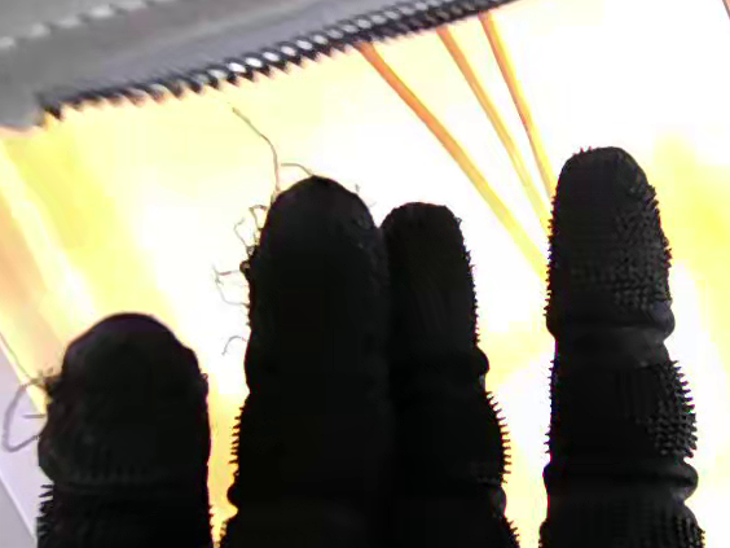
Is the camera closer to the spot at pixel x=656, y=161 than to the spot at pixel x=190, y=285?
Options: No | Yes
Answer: No
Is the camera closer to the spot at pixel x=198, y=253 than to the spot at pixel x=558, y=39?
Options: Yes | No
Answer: Yes
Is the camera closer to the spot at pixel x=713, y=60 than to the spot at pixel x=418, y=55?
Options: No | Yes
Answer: No
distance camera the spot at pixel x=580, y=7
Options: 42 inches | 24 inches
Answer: 24 inches
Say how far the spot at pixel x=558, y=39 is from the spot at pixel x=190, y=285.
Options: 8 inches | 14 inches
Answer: 14 inches
